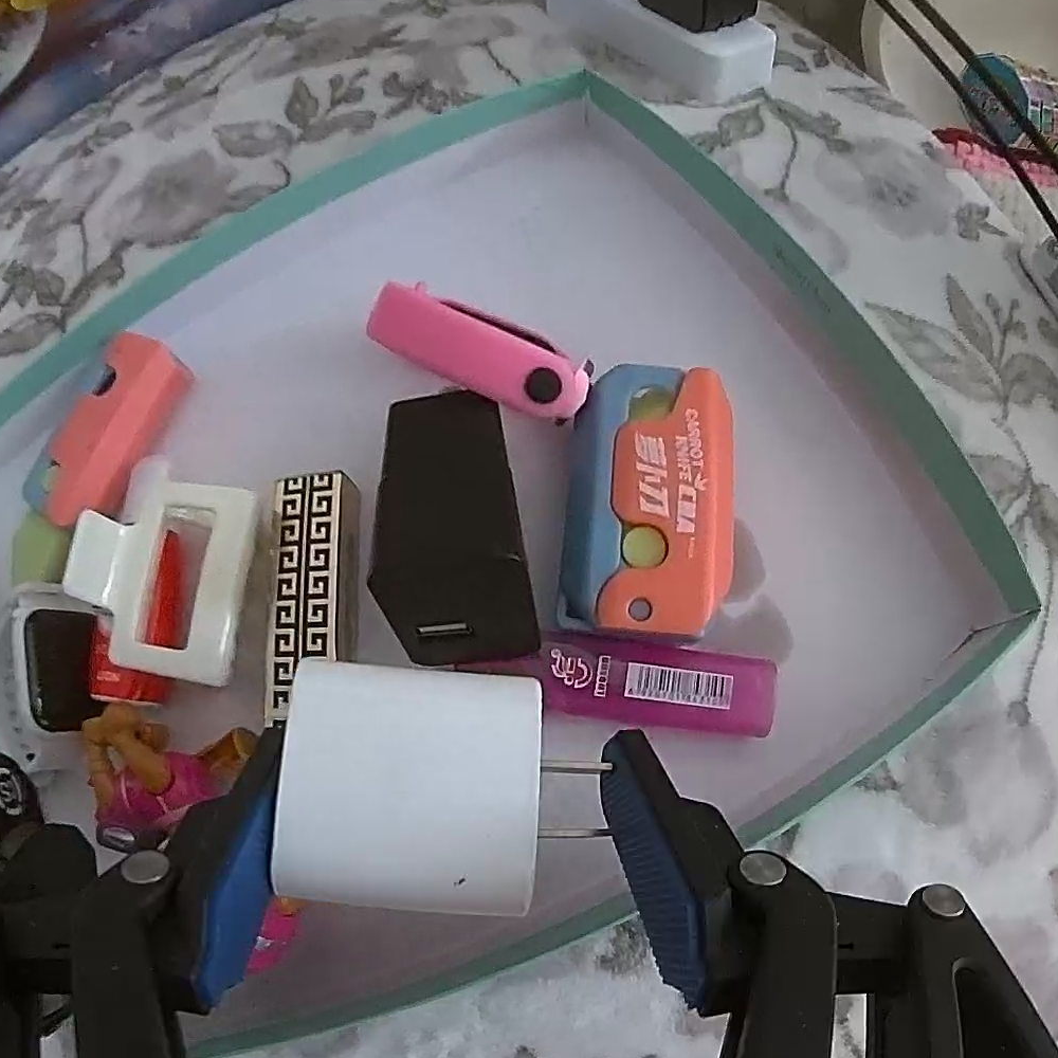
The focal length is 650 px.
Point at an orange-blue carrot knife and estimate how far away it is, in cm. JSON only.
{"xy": [657, 502], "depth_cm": 14.4}
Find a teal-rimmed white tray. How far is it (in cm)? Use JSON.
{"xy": [751, 287], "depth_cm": 17.4}
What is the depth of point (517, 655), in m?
0.149
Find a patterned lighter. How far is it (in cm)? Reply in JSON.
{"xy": [313, 590], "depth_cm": 16.0}
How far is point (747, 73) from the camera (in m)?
0.192
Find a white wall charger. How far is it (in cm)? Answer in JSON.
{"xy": [407, 794], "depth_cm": 9.5}
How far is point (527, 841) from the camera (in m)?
0.093
